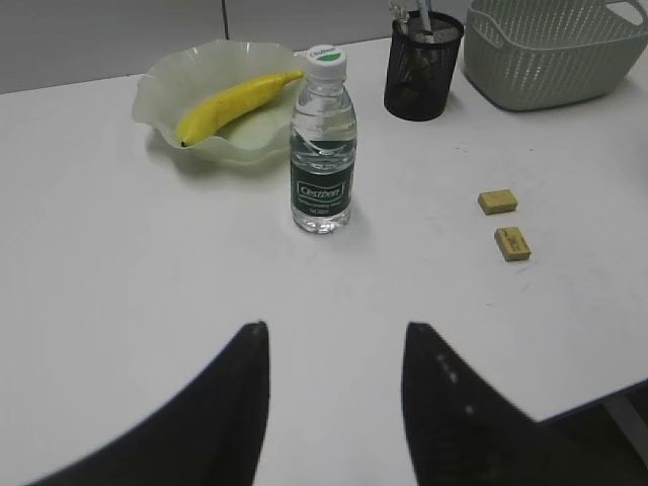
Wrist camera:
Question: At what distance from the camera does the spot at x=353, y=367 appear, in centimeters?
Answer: 37.9 centimeters.

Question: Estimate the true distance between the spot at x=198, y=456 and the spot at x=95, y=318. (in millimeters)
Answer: 379 millimeters.

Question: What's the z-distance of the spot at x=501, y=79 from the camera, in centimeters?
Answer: 59.6 centimeters.

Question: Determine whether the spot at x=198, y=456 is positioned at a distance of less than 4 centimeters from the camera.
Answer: No.

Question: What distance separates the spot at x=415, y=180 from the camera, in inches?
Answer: 20.8 inches.

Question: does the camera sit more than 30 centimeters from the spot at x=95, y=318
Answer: Yes.

